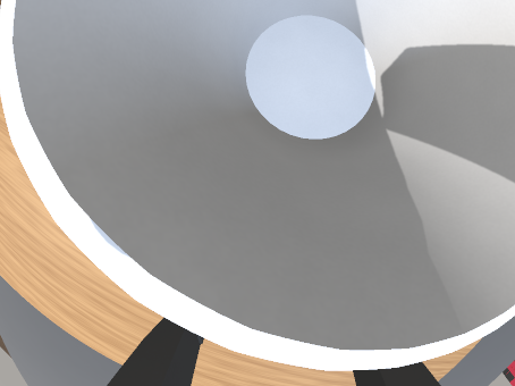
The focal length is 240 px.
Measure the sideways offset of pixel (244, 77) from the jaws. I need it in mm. left 12mm
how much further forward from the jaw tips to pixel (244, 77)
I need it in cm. roughly 0.9cm
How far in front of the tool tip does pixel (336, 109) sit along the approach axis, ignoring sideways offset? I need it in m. roughly 0.013m
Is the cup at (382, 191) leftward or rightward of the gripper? right
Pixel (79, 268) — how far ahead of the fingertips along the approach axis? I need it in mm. roughly 11mm
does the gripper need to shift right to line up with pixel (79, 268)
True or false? false
